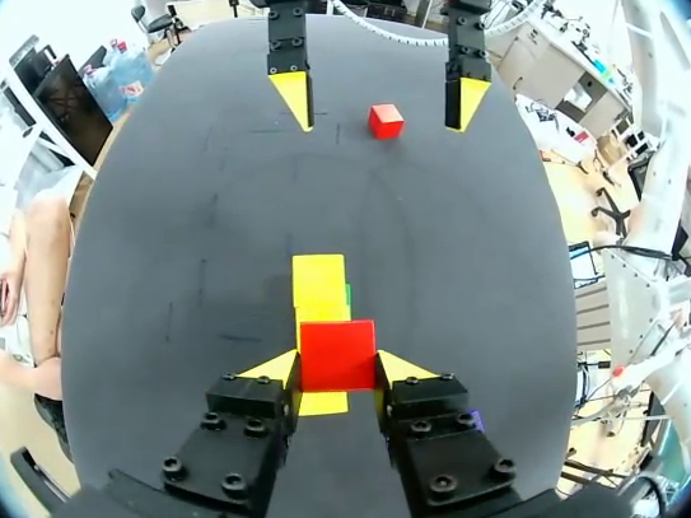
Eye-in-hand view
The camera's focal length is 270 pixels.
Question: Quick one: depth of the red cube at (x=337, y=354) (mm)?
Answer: It's 106 mm away.

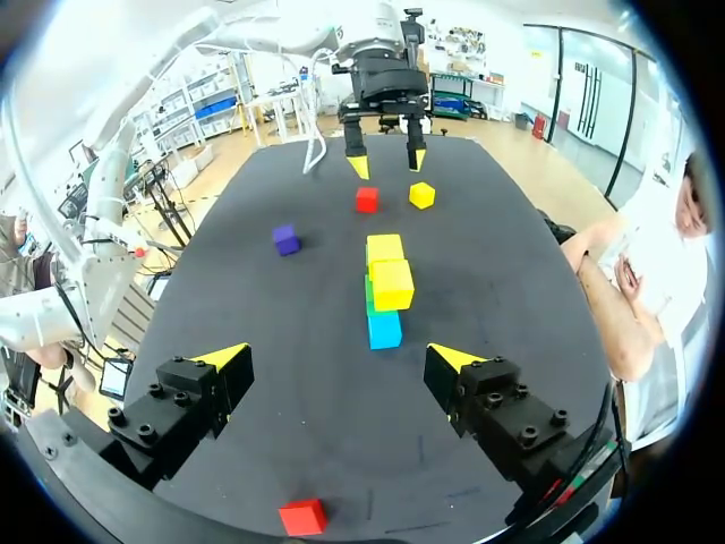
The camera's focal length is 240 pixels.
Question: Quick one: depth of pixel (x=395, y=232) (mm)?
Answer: It's 347 mm away.

